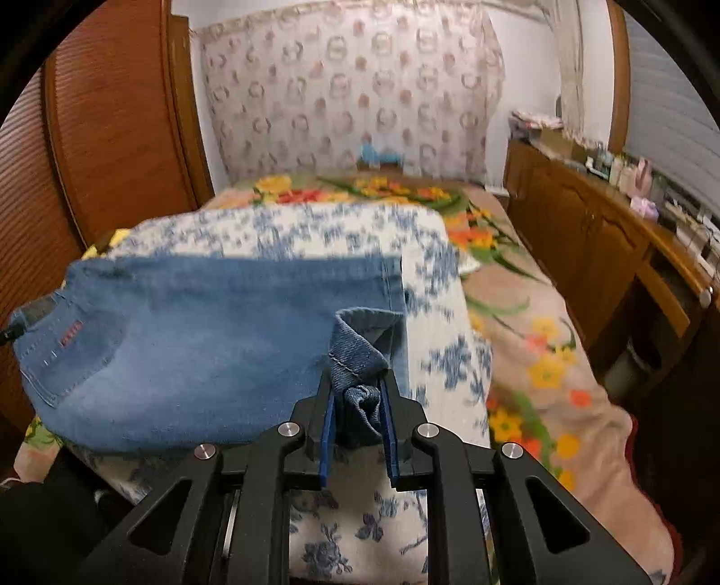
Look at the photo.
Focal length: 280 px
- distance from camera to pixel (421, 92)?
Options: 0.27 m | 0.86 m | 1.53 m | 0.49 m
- 1.53 m
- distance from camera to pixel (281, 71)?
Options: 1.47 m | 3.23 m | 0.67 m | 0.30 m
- 1.47 m
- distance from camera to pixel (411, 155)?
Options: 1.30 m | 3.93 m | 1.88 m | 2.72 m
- 1.88 m
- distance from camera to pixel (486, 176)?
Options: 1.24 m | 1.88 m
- 1.88 m
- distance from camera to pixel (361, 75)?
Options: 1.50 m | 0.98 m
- 1.50 m
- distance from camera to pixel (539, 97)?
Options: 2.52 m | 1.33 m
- 1.33 m
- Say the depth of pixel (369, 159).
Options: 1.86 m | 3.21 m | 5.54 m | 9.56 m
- 1.86 m
